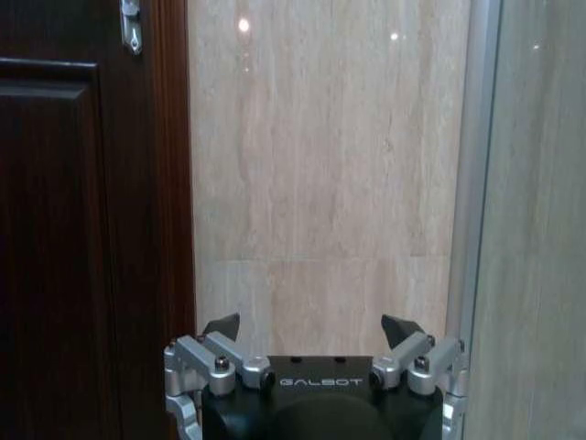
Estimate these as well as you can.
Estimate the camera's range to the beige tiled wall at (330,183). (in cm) 54.7 centimeters
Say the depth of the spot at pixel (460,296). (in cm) 58.7 centimeters
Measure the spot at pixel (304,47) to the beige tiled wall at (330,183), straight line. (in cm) 18.3 centimeters
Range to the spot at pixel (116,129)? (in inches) 22.6 inches
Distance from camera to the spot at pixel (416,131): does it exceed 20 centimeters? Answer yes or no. yes
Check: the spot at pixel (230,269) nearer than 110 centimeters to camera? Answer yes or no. yes
